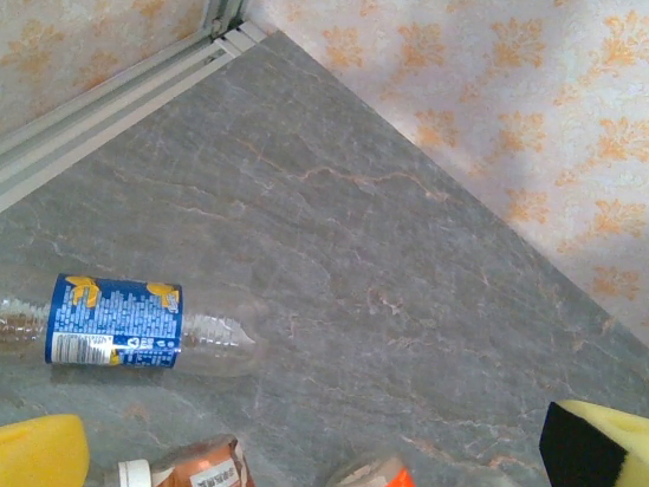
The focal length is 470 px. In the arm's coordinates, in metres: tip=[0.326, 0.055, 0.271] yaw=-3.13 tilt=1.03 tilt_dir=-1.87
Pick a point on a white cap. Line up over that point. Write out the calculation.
White cap: at (135, 472)
Where the gripper would land: (148, 481)
Gap right in the image ≈ -0.007 m
Gap up in the image ≈ 0.004 m
Image right, in the arm's axes = (cos(yaw), sin(yaw)) = (cos(-3.13), sin(-3.13)) = (-1.000, -0.012)
Image up, in the arm's axes = (-sin(yaw), cos(yaw)) = (0.012, -1.000)
Move = gap right × image right + gap up × image up = -0.007 × (-1.000, -0.012) + 0.004 × (0.012, -1.000) = (0.007, -0.004) m
Target = tip + move = (0.326, 0.055) + (0.007, -0.004) = (0.333, 0.051) m
Length of the move = √(0.007² + (-0.004)²) = 0.008 m
Lined up to begin with (within 0.02 m)? 0.008 < 0.02, so yes
